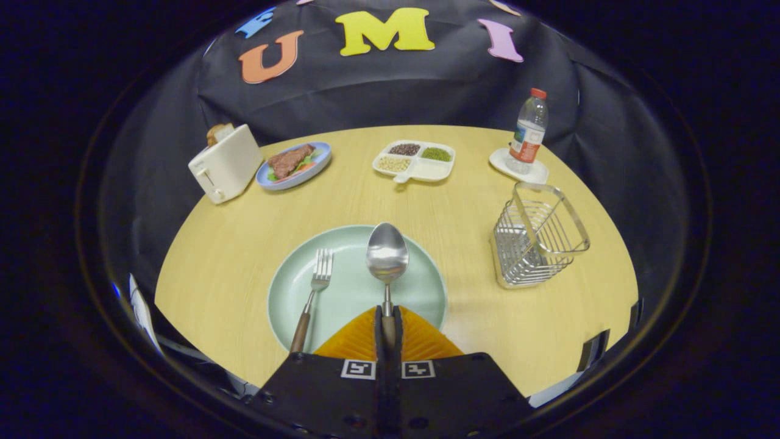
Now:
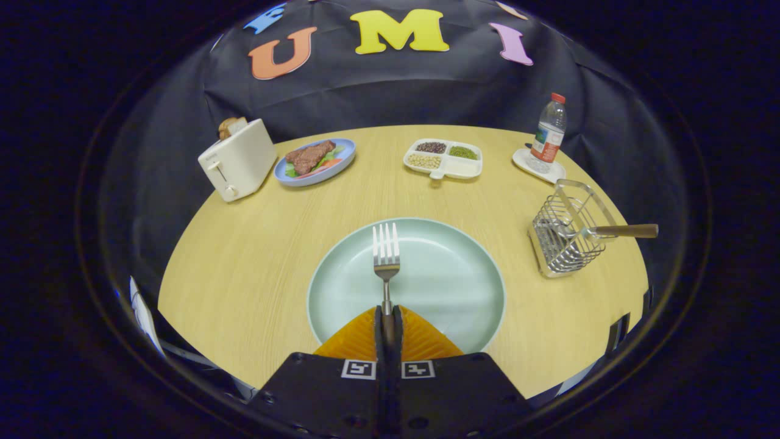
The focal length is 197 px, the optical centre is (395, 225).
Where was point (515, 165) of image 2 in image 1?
[492, 166]
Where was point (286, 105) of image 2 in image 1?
[275, 108]
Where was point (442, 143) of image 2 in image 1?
[417, 145]
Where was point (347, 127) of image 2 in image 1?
[330, 129]
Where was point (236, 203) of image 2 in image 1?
[223, 205]
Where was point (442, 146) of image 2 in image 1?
[416, 148]
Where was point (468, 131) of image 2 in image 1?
[450, 131]
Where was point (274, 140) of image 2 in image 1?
[261, 143]
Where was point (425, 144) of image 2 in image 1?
[399, 146]
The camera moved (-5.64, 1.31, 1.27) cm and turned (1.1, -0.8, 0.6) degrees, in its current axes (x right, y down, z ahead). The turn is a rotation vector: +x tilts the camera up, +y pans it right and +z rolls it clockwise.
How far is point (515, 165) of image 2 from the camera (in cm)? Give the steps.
Same point in image 1: (492, 166)
Lens distortion: too large to triangulate
Estimated depth ~ 38.2 cm
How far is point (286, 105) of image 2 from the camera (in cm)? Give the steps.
Same point in image 1: (275, 108)
Lens distortion: too large to triangulate
Estimated depth ~ 54.3 cm
